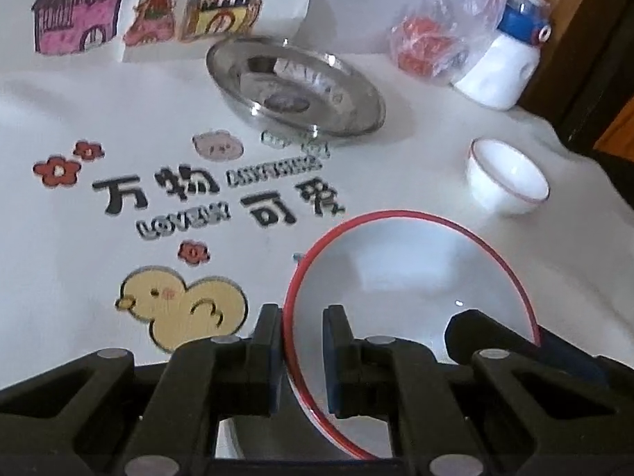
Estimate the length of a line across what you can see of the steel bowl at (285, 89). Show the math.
True size ~ 15.8 cm
Edge pixels: (206, 64), (384, 119)
Size in the image = sqrt((384 - 206)**2 + (119 - 64)**2) = 186 px
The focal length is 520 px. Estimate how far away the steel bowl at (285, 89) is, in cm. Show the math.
Distance from the camera = focal length * true size / size in the image = 520 * 15.8 / 186 = 44.2 cm
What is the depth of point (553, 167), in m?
0.57
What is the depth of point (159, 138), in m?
0.37
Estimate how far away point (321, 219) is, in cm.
36.4
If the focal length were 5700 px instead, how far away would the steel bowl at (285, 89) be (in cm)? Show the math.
Distance from the camera = focal length * true size / size in the image = 5700 * 15.8 / 186 = 484.2 cm
